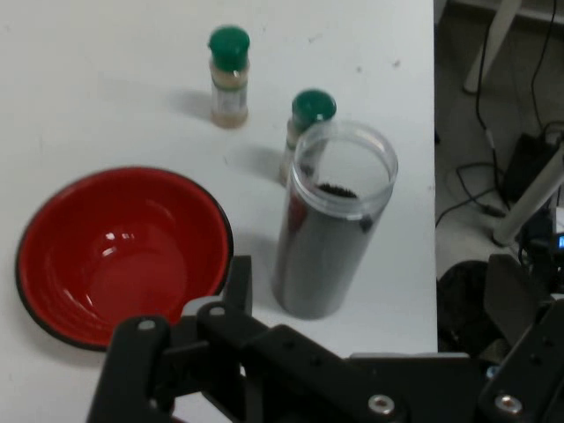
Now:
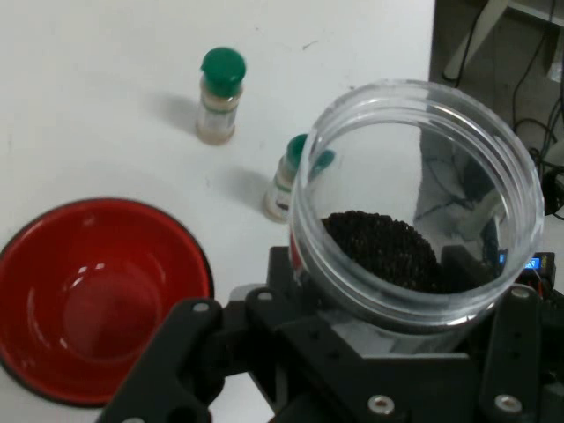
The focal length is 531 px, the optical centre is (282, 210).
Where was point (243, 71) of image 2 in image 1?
[248, 43]
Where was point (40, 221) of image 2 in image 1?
[67, 189]
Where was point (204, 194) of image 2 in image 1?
[223, 171]
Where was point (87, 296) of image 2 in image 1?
[116, 265]
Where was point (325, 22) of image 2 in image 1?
[328, 17]
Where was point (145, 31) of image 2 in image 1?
[160, 39]
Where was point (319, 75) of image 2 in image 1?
[326, 62]
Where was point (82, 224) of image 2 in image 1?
[106, 193]
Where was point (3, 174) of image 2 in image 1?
[36, 166]
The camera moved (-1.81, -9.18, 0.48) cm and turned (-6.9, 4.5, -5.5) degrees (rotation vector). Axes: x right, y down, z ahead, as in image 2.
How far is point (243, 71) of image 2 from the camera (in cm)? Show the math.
Match in image 1: (248, 43)
Lens distortion: small
Corrected for the turn = (248, 43) rotated by (6.9, -4.5, 5.5) degrees = (224, -37)
Shift in y = -37 - 71 = -108 px
Pixels from centre = -37 - 210 = -247 px
Depth = (focal length · move down - pixels from centre · move ahead) / shift = (531 · (-9.18) - (-247) · 0.48) / (-108) = (-4874.58 - (-118.56)) / (-108) = -4756.02 / (-108) = 44.0 cm
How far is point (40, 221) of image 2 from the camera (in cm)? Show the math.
Match in image 1: (67, 189)
Lens distortion: small
Corrected for the turn = (67, 189) rotated by (6.9, -4.5, 5.5) degrees = (19, 99)
Shift in y = 99 - 221 = -122 px
Pixels from centre = 99 - 210 = -111 px
Depth = (focal length · move down - pixels from centre · move ahead) / shift = (531 · (-9.18) - (-111) · 0.48) / (-122) = (-4874.58 - (-53.28)) / (-122) = -4821.3 / (-122) = 39.5 cm
